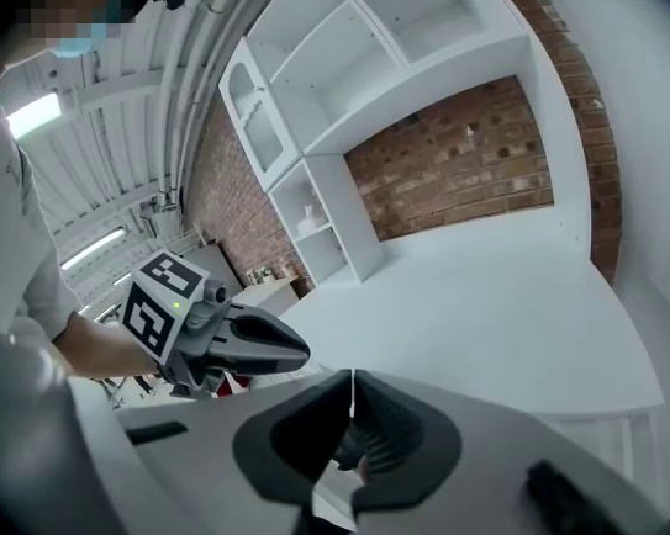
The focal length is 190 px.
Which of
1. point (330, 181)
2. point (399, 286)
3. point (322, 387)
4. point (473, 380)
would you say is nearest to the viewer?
point (322, 387)

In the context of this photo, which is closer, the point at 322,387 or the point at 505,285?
the point at 322,387

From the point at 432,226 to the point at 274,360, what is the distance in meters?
0.803

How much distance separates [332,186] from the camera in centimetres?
68.7

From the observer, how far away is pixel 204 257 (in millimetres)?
2362

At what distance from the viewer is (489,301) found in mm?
320

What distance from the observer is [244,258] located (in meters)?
2.145

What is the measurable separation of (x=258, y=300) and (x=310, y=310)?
2.785ft

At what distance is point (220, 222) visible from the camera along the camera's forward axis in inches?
85.45

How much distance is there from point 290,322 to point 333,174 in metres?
0.605

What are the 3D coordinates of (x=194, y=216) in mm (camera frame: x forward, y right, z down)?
(2878, -2504, -919)

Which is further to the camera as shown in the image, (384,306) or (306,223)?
(306,223)

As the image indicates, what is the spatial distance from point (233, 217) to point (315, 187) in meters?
1.613

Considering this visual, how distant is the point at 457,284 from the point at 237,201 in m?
1.915

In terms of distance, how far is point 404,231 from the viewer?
844 millimetres

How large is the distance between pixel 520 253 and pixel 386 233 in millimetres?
600

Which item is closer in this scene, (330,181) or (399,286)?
(399,286)

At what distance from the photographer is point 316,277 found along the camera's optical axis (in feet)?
3.069

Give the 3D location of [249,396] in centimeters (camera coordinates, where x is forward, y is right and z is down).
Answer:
(7.1, -4.0, 5.8)

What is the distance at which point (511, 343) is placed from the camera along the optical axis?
214 millimetres

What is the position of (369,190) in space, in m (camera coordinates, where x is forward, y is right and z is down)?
(0.858, 0.163, -0.376)

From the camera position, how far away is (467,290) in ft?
1.287

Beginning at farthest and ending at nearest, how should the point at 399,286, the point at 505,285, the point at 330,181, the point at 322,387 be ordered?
the point at 330,181 → the point at 399,286 → the point at 505,285 → the point at 322,387
